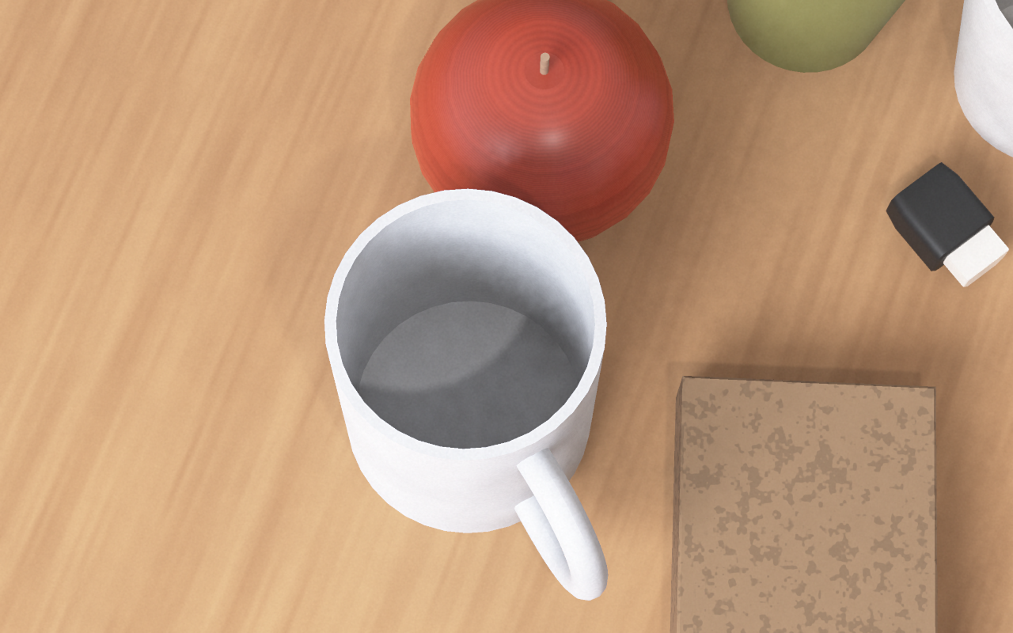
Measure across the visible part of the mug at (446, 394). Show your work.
Actual size: about 6.7 cm
Opposite edges: (338, 395), (595, 394)
Size in the image = sqrt((595 - 338)^2 + (395 - 394)^2) = 257 px
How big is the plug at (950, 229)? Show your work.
Actual size: about 3.4 cm
Opposite edges: (912, 184), (986, 271)
Size in the image = sqrt((986 - 912)^2 + (271 - 184)^2) = 114 px
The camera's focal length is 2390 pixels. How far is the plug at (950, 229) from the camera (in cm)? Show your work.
Distance = focal length * actual size / size in the image = 2390 * 3.4 / 114 = 71.3 cm
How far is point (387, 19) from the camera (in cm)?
75.0
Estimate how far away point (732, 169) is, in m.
0.737
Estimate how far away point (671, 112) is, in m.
0.694
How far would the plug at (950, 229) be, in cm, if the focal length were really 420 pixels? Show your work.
Distance = focal length * actual size / size in the image = 420 * 3.4 / 114 = 12.5 cm
